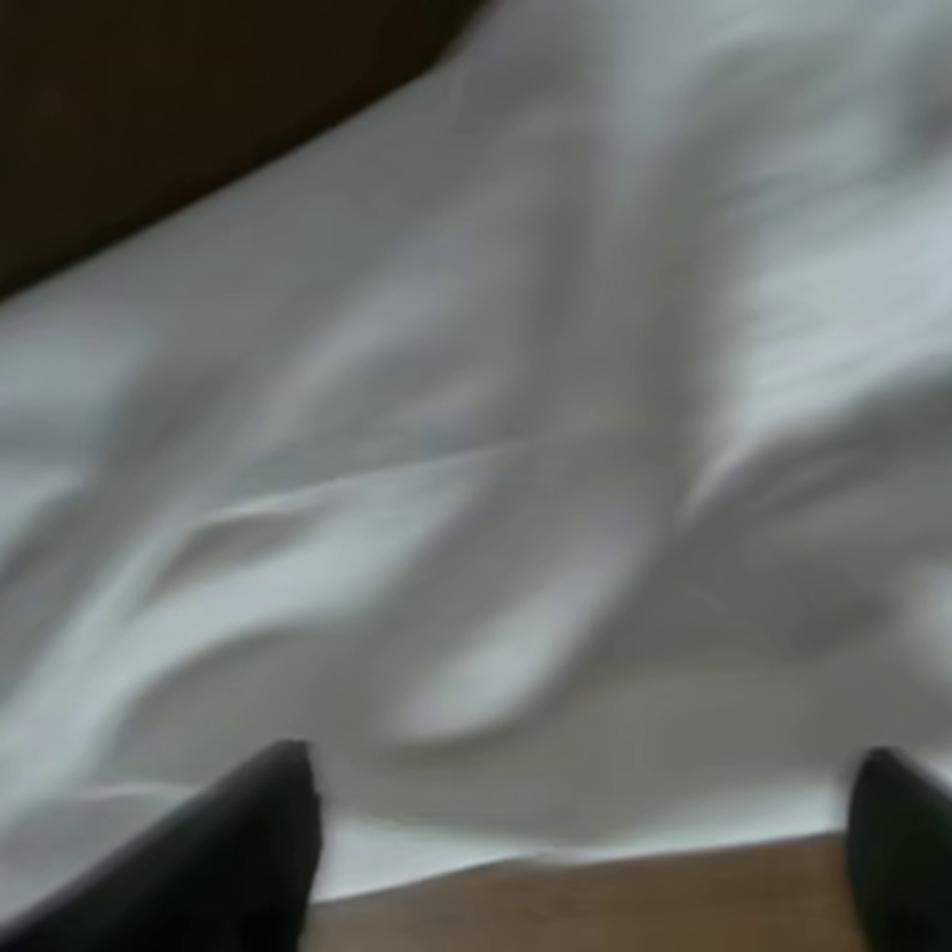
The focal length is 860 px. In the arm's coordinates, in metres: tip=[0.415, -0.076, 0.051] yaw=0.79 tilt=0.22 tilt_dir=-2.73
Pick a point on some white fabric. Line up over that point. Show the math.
White fabric: at (556, 464)
Going straight down, the gripper lands at: (653, 555)
Error right in the image ~ -0.017 m
Error up in the image ~ 0.016 m
Image right, in the arm's axes = (cos(yaw), sin(yaw)) = (cos(0.79), sin(0.79)) = (0.704, 0.710)
Image up, in the arm's axes = (-sin(yaw), cos(yaw)) = (-0.710, 0.704)
Move = error right * image right + error up * image up = -0.017 * (0.704, 0.710) + 0.016 * (-0.710, 0.704) = (-0.023, -0.001) m
New position = tip + move = (0.415, -0.076) + (-0.023, -0.001) = (0.392, -0.077) m
Length of the move = sqrt((-0.023)**2 + (-0.001)**2) = 0.023 m
Lined up before the move (within 0.02 m)? 0.023 >= 0.02, so no
